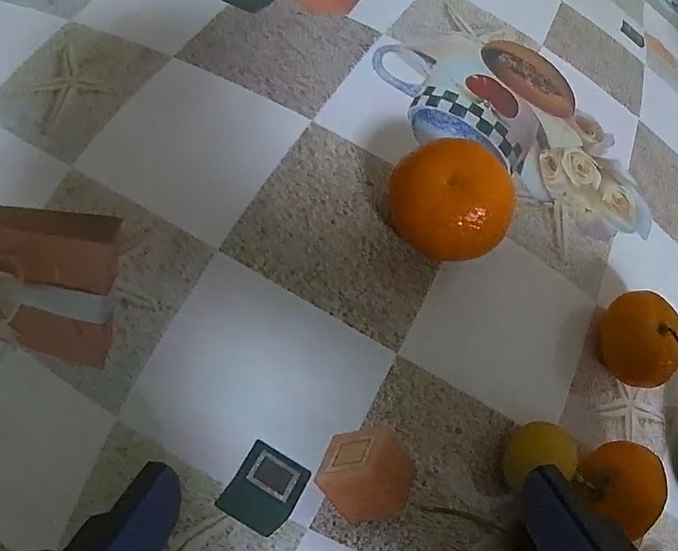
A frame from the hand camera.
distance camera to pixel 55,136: 0.15 metres
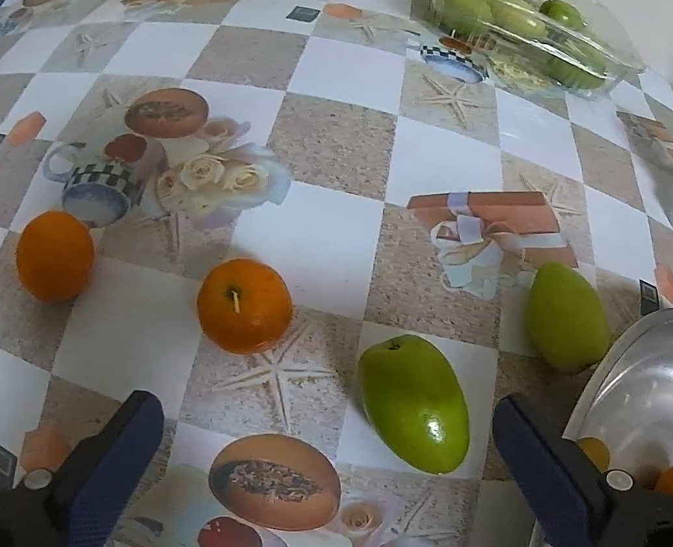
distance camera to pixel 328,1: 0.26 metres
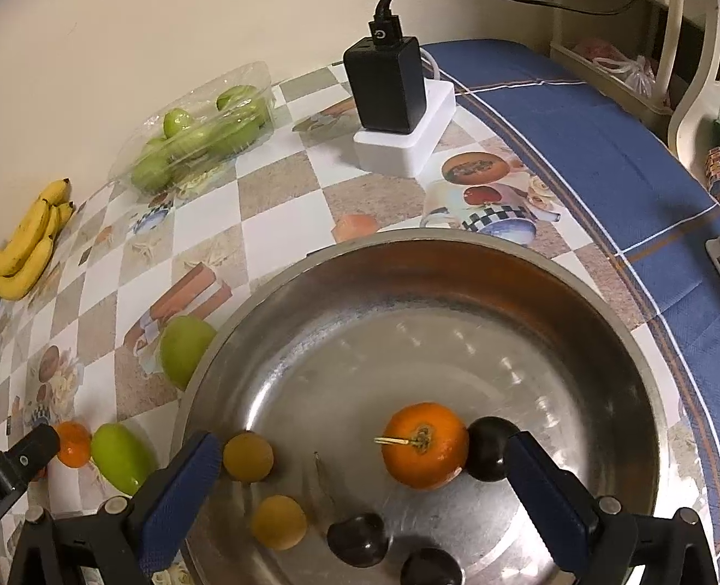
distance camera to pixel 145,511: 0.05 metres
